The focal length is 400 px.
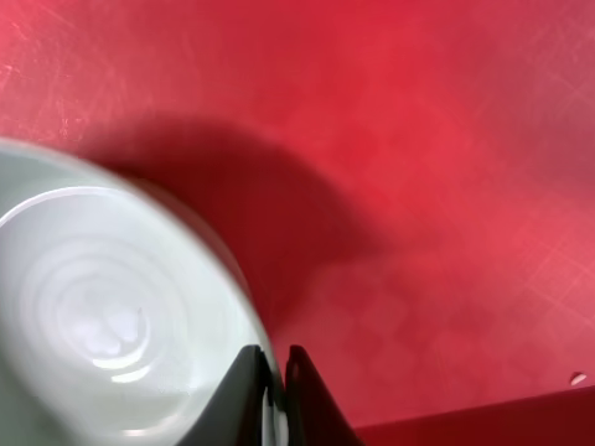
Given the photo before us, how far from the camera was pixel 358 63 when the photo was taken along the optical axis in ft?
0.359

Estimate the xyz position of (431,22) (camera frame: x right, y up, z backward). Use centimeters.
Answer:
(3.5, 5.3, -10.7)

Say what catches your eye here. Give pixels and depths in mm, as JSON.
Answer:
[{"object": "flat red plastic serving tray", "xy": [475, 149], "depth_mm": 115}, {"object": "pale green-blue round bowl", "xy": [92, 311], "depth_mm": 123}]

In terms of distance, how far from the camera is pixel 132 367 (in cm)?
12.9

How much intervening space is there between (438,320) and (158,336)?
8.9 centimetres

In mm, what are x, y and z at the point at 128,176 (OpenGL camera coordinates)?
(-50, 14, -116)

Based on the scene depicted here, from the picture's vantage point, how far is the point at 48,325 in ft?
0.410

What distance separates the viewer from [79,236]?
116 mm

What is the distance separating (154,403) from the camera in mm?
131

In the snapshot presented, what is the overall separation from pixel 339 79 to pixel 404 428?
0.115 m

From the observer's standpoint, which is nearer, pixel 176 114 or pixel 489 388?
pixel 176 114

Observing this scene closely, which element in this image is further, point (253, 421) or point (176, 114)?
point (176, 114)

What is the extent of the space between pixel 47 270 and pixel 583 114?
0.530 ft

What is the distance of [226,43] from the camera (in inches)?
4.25

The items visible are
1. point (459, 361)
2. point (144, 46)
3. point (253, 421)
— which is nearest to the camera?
point (253, 421)

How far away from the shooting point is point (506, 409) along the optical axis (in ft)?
0.443

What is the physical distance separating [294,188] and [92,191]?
5.8 cm

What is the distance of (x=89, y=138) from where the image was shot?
114mm
